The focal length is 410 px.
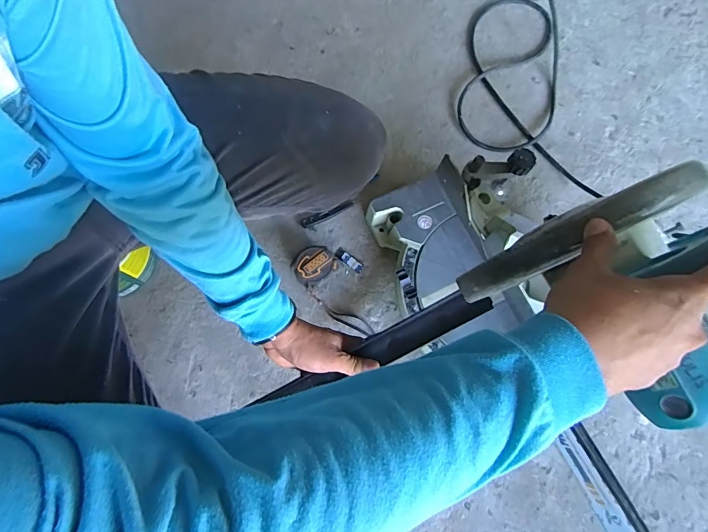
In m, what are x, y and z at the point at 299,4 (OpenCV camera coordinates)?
(-0.127, -0.606, 0.943)

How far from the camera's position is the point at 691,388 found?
15.28 inches

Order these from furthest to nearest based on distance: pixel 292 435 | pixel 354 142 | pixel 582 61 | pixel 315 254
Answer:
pixel 582 61 > pixel 315 254 > pixel 354 142 > pixel 292 435

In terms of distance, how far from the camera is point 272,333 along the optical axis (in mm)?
474

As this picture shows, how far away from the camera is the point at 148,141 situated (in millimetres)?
339

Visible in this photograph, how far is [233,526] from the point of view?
0.576ft

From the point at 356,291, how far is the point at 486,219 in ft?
0.882

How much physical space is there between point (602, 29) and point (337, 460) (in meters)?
1.147

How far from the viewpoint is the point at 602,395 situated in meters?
0.247

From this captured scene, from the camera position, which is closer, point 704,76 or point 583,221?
point 583,221

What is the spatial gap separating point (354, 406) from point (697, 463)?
839mm

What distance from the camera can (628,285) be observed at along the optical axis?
27.5 cm

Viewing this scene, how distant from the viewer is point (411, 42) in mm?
930

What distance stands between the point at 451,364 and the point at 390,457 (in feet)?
0.222

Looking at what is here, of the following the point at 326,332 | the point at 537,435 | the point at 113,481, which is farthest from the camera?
the point at 326,332

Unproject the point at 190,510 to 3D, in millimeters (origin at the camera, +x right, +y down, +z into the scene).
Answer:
(-71, 106, 178)

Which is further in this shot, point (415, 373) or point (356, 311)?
point (356, 311)

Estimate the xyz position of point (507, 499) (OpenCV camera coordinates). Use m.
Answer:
(0.262, 0.399, 0.708)

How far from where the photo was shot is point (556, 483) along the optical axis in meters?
0.714

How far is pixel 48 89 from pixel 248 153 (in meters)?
0.182

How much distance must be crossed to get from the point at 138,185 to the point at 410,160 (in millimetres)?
604

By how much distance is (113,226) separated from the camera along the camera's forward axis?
1.426ft

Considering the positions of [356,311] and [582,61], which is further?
[582,61]
